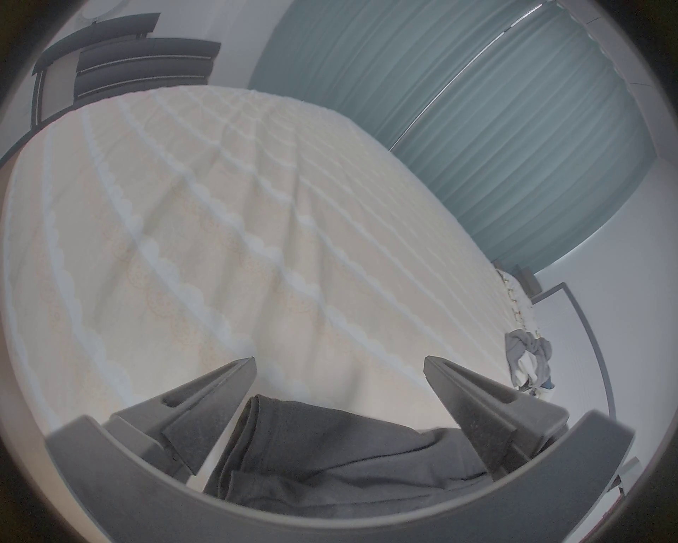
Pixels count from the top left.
I'd like the distance from the camera to pixel (452, 200). Roughly is fine. Answer in a sentence.
Answer: The distance between the lens and pixel (452, 200) is 126 cm.
For this image, determine the depth of pixel (435, 168). Roughly is fine. Answer in a sentence.
Answer: Along the camera's viewing axis, pixel (435, 168) is 119 cm out.
Is pixel (266, 339) in front of pixel (485, 186), as seen from the camera?
Answer: yes
Measure pixel (495, 221) to pixel (363, 107), straight line. Roughly is fine. Answer in a sentence.
Answer: The estimated distance from pixel (363, 107) to pixel (495, 221) is 139 cm.
Give me the range from the camera to pixel (363, 107). Roughly is fine. Answer in a sentence.
Answer: Seen from the camera, pixel (363, 107) lies at a depth of 113 cm.
Report the depth value at pixel (417, 134). Roughly is fine. Answer in a sentence.
Answer: Measured from the camera, pixel (417, 134) is 110 cm away.
